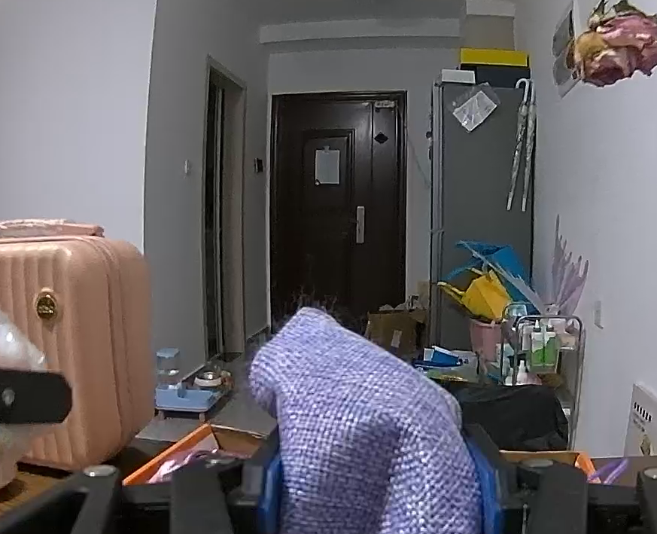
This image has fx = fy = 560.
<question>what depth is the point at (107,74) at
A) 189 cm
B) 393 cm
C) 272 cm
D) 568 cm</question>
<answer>C) 272 cm</answer>
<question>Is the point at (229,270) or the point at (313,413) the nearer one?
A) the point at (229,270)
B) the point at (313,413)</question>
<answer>B) the point at (313,413)</answer>
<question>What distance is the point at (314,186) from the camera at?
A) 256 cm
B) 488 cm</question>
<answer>B) 488 cm</answer>
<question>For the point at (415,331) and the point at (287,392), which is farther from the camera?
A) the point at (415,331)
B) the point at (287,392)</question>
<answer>A) the point at (415,331)</answer>
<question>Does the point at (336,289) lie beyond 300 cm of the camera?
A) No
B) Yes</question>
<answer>B) Yes</answer>
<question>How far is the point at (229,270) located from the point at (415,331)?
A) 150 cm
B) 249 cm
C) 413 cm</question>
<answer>A) 150 cm</answer>
